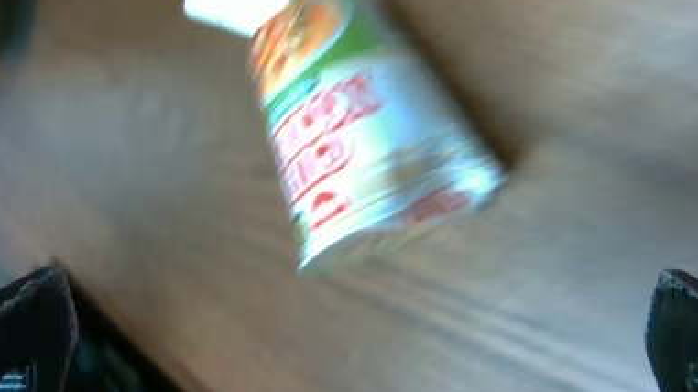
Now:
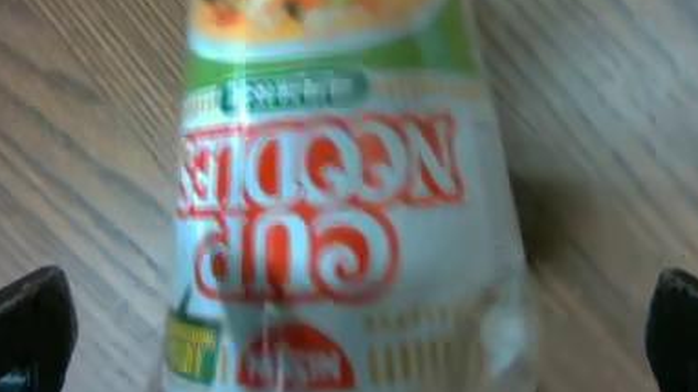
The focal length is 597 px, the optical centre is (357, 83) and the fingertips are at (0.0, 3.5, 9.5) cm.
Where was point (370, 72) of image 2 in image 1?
[319, 72]
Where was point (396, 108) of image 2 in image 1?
[336, 81]
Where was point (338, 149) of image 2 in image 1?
[315, 112]
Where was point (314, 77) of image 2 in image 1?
[298, 88]
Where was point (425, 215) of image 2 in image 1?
[364, 120]
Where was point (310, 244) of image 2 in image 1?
[317, 155]
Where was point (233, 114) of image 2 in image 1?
[274, 120]
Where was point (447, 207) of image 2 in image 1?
[376, 112]
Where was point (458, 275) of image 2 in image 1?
[389, 141]
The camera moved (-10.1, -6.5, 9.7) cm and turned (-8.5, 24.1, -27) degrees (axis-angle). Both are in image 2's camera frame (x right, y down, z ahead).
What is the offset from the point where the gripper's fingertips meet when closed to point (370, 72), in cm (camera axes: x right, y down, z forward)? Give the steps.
In image 1: (319, 72)
Lens distortion: small
Without the rotation = (319, 72) rotated by (8.5, -24.1, 27) degrees = (84, -105)
Parallax in x = 84 − 370 = -286 px
Pixels from centre = 84 − 357 = -273 px
Depth = (focal length × move right − pixels from centre × move ahead) ÷ parallax = (597 × (-10.1) − (-273) × 9.7) ÷ (-286) = (-6029.7 − (-2648.1)) ÷ (-286) = -3381.6 ÷ (-286) = 11.8 cm
Right of the camera = (x − centre x) × depth ÷ focal length = (370 − 357) × 11.8 ÷ 597 = 0.3 cm
Down from the camera = (y − centre y) × depth ÷ focal length = (72 − 83) × 11.8 ÷ 597 = -0.2 cm
From the fingertips = (right, down, depth) − fingertips = (0.3, -0.2, 11.8) − (0.0, 3.5, 9.5) = (0.3, -3.7, 2.3) cm
Would closing now pinch that exact spot? no
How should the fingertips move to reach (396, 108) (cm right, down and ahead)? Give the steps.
In image 1: (336, 81)
Lens distortion: small
Without the rotation = (336, 81) rotated by (8.5, -24.1, 27) degrees = (99, -86)
Parallax in x = 99 − 396 = -297 px
Pixels from centre = 99 − 357 = -258 px
Depth = (focal length × move right − pixels from centre × move ahead) ÷ parallax = (597 × (-10.1) − (-258) × 9.7) ÷ (-297) = (-6029.7 − (-2502.6)) ÷ (-297) = -3527.1 ÷ (-297) = 11.9 cm
Right of the camera = (x − centre x) × depth ÷ focal length = (396 − 357) × 11.9 ÷ 597 = 0.8 cm
Down from the camera = (y − centre y) × depth ÷ focal length = (108 − 83) × 11.9 ÷ 597 = 0.5 cm
From the fingertips = (right, down, depth) − fingertips = (0.8, 0.5, 11.9) − (0.0, 3.5, 9.5) = (0.8, -3.0, 2.4) cm
Would closing now pinch that exact spot? no
